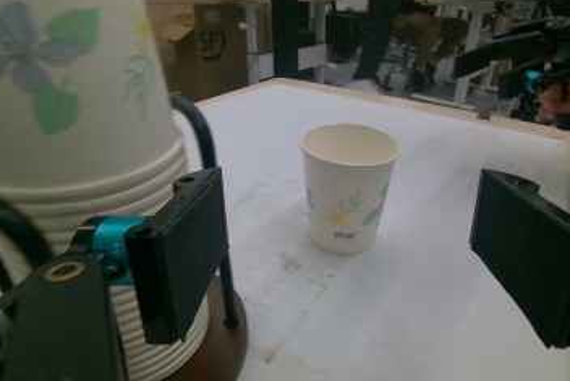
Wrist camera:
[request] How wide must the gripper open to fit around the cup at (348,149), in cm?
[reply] Something like 5.5 cm.
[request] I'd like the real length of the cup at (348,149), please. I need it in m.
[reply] 0.099 m.
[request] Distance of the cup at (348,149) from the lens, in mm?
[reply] Depth: 280 mm.
